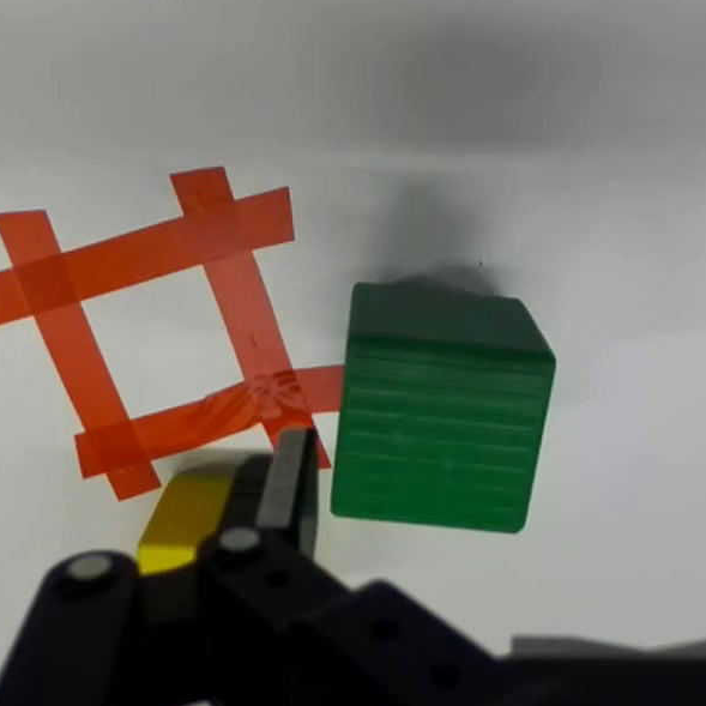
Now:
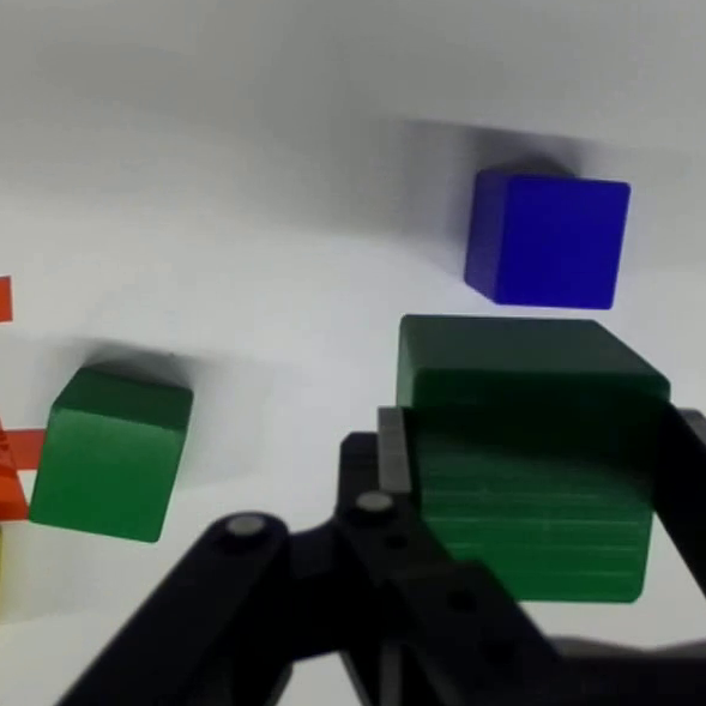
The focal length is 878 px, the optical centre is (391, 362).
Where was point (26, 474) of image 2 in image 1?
[323, 417]
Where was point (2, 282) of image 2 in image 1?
[280, 194]
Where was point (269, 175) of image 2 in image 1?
[597, 18]
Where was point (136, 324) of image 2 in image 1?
[437, 230]
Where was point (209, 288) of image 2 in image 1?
[523, 176]
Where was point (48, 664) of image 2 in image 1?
hidden
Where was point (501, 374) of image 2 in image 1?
moved
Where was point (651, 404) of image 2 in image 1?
moved
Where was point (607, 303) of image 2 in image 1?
out of view
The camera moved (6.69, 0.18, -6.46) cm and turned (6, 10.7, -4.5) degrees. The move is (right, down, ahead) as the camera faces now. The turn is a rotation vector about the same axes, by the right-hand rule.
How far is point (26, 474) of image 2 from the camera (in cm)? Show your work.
Same point in image 1: (323, 417)
Lens distortion: small
With the camera's turn undone = (323, 417) rotated by (-6, -10.7, 4.5) degrees = (144, 501)
Parallax in x = 144 - 26 = 118 px
Pixels from centre = 144 - 391 = -247 px
Depth = (focal length × move right - pixels from centre × move ahead) / parallax = (878 × 6.69 - (-247) × (-6.46)) / 118 = (5873.82 - 1595.62) / 118 = 4278.2 / 118 = 36.3 cm
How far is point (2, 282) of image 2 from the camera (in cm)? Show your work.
Same point in image 1: (280, 194)
Lens distortion: small
With the camera's turn undone = (280, 194) rotated by (-6, -10.7, 4.5) degrees = (121, 268)
Parallax in x = 121 - 2 = 119 px
Pixels from centre = 121 - 391 = -270 px
Depth = (focal length × move right - pixels from centre × move ahead) / parallax = (878 × 6.69 - (-270) × (-6.46)) / 119 = (5873.82 - 1744.2) / 119 = 4129.62 / 119 = 34.7 cm
